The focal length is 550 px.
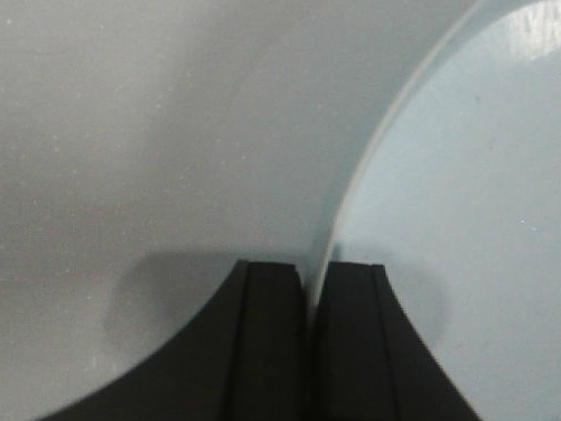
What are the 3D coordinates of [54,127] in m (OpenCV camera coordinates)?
(-0.051, -0.019, 0.127)

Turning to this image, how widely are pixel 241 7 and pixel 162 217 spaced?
5.6 cm

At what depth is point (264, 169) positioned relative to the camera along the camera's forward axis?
146 millimetres

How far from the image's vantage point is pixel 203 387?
0.07 m

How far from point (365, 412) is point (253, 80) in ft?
0.30

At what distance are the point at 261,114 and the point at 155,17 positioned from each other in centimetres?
3.4

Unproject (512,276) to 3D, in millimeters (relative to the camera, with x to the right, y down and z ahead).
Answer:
(64, 18, 151)

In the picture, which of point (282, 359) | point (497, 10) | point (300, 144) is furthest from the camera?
point (300, 144)

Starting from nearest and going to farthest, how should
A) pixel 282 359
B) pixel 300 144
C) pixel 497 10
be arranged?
pixel 282 359, pixel 497 10, pixel 300 144

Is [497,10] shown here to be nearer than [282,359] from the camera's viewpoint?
No

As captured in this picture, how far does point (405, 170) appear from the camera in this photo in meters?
0.13

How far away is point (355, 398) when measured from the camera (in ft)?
0.25

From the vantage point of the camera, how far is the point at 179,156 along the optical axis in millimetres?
138

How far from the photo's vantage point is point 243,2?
0.13 meters

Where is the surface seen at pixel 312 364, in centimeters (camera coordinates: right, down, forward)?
(0.6, 2.6, 9.6)

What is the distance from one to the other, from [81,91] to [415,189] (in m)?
0.08

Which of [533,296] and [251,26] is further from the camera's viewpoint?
[533,296]

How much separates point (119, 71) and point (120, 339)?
67mm

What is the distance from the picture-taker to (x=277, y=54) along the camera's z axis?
0.14 metres

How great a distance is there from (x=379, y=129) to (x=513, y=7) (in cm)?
4.4

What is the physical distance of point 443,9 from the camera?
6.01 inches

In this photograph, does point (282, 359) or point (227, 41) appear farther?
point (227, 41)

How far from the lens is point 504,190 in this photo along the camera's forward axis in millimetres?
141
